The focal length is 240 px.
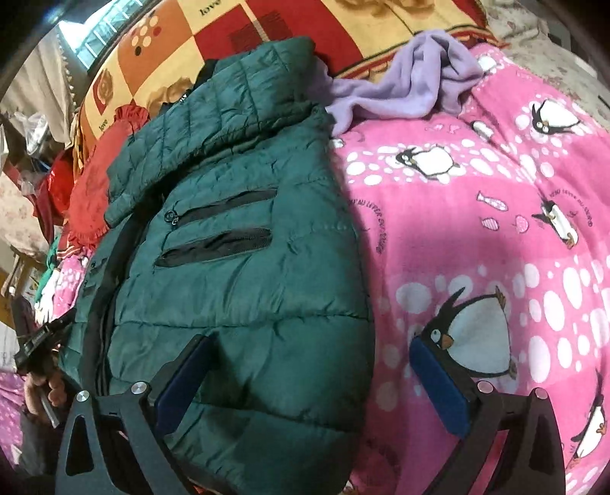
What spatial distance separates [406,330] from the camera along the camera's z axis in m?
0.10

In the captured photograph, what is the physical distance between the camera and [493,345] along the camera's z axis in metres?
0.08

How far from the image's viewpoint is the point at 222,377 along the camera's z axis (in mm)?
95

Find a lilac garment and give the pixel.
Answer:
(412,83)

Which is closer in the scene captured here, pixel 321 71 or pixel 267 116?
pixel 267 116

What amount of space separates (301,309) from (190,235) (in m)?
0.12

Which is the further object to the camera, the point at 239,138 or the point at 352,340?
the point at 239,138

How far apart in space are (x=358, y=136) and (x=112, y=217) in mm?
415

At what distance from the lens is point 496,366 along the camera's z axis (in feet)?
0.25

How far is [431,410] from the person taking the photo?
0.08m

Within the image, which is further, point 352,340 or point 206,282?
point 206,282

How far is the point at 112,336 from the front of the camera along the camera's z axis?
0.482 feet

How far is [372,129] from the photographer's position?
22.1 cm

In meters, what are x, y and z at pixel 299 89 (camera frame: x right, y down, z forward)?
(-0.010, -0.235, 0.239)

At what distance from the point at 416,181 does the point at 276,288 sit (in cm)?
12.8

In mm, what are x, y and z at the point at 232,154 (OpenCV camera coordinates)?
(-88, -138, 246)

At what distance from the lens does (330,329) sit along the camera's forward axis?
0.09 meters

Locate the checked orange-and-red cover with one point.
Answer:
[228, 34]

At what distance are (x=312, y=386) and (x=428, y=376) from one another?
0.05 m
